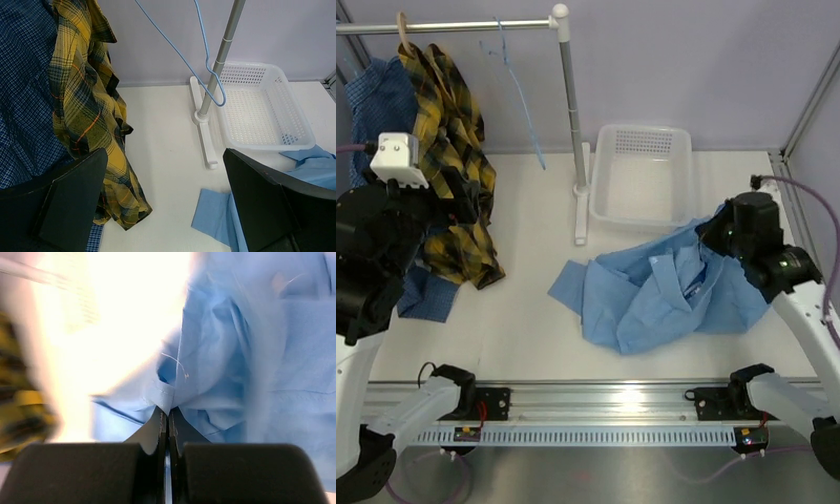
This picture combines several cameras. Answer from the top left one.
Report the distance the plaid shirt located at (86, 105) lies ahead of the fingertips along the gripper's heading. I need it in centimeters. 9.1 centimeters
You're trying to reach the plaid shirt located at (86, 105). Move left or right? left
